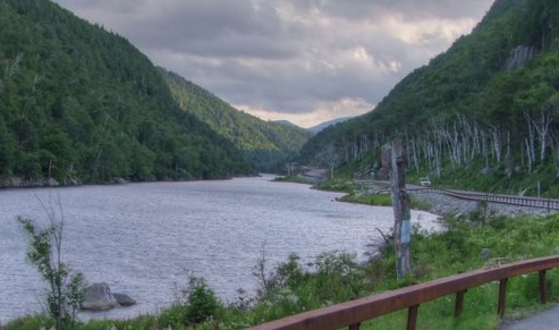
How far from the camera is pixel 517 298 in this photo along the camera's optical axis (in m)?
12.8

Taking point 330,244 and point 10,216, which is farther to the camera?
point 10,216

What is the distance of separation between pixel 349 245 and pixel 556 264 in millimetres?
25603

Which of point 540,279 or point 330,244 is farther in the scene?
point 330,244

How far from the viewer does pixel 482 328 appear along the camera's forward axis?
979 cm

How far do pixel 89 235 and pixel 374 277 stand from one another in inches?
851

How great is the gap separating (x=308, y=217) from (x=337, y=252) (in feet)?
96.2

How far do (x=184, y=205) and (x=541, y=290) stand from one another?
60.0 metres

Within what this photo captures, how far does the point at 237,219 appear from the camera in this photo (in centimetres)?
5407

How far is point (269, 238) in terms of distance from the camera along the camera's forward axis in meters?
40.0

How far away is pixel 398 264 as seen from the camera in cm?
1940

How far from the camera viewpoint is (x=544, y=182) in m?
78.2

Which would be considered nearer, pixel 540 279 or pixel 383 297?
pixel 383 297

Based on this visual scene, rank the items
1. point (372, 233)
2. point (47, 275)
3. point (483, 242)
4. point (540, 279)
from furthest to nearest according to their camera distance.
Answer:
point (372, 233) → point (483, 242) → point (47, 275) → point (540, 279)

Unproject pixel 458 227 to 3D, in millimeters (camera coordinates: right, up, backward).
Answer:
(9309, -3235, -36859)

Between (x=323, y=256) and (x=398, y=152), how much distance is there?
4.94 m

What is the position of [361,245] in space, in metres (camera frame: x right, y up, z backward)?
(4.39, -4.33, -38.03)

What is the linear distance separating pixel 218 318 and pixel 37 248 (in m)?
4.33

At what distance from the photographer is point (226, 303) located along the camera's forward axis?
19.3 m

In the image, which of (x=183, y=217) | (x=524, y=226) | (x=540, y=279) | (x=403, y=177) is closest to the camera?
(x=540, y=279)

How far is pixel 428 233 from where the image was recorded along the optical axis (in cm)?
3883

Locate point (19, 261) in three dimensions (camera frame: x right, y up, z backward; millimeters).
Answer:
(-10968, -4062, -29311)

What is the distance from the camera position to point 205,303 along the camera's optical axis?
1695 cm
